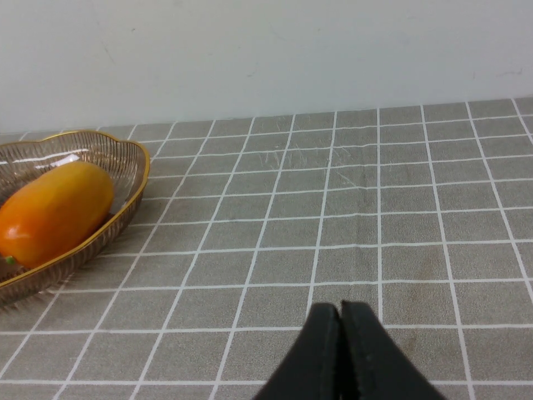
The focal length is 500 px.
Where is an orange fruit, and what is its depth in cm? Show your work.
Pixel: (51, 211)
Edges: (1, 254), (107, 172)
Size in the image = √((107 − 1)² + (254 − 172)²) = 134 px
Physical size ≈ 10.7 cm
Depth = focal length × physical size ÷ size in the image = 500 × 10.7 ÷ 134 = 39.9 cm
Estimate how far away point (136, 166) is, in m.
0.475
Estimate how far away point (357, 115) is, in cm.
56.8
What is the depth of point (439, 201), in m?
0.412
